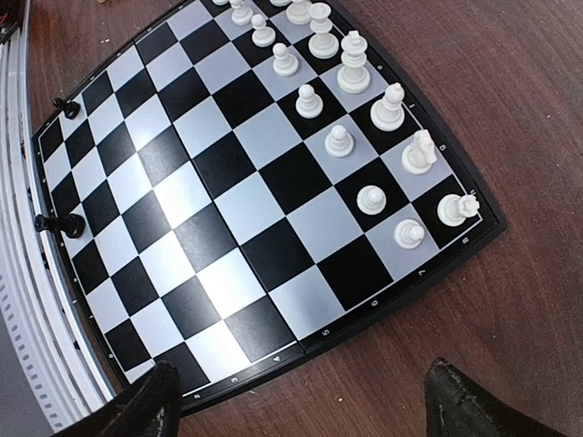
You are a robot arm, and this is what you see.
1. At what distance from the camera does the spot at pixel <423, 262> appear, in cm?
16.1 cm.
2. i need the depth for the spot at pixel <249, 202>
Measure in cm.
17.7 cm.
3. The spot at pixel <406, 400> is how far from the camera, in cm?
16.9 cm.
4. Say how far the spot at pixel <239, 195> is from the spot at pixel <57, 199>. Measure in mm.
162 mm.
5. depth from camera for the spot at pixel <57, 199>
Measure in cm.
20.0 cm.
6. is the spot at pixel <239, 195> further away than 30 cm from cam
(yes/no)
No.
